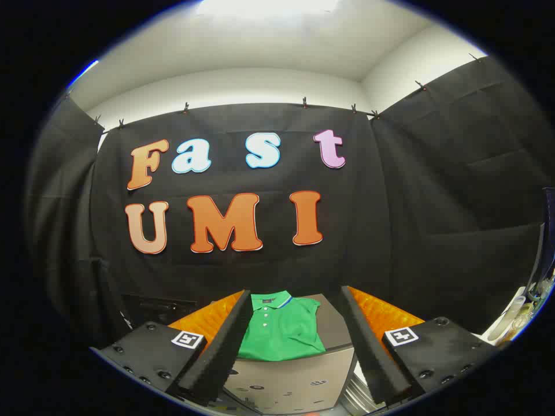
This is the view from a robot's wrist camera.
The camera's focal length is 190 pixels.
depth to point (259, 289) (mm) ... 913
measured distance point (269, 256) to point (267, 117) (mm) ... 1061
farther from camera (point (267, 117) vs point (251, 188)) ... point (267, 117)
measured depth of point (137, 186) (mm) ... 973
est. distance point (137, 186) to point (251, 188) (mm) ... 775
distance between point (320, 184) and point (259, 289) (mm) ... 770
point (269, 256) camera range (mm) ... 963
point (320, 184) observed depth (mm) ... 1105
